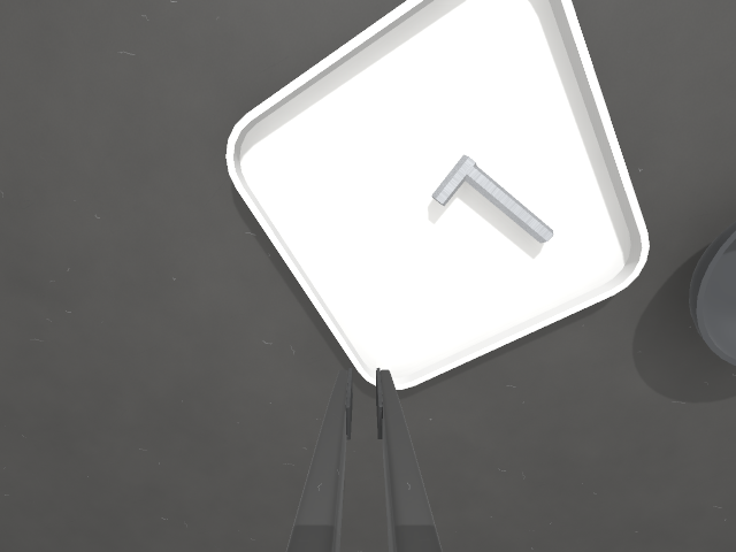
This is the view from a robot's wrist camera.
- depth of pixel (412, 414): 212 millimeters.
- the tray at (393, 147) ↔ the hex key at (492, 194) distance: 57 millimeters.
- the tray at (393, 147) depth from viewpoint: 160 millimeters.
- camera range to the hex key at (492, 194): 157 millimeters.
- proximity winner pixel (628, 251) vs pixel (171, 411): Pixel (628, 251).
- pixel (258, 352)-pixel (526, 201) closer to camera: Pixel (526, 201).
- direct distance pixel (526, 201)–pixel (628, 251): 66 millimeters.
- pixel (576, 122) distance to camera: 153 millimeters.
